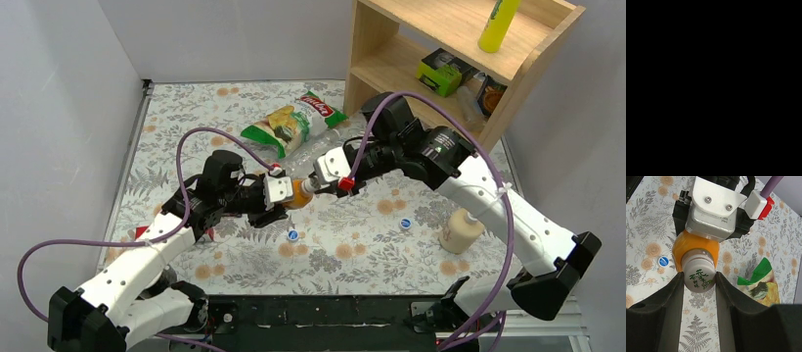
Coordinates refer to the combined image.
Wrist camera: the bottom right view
For the fingers to line up with the orange bottle at pixel <693, 248>, the hand should shift 0.3in left.
The remaining forward travel before the fingers are even with the orange bottle at pixel <693, 248> is 1.2in.
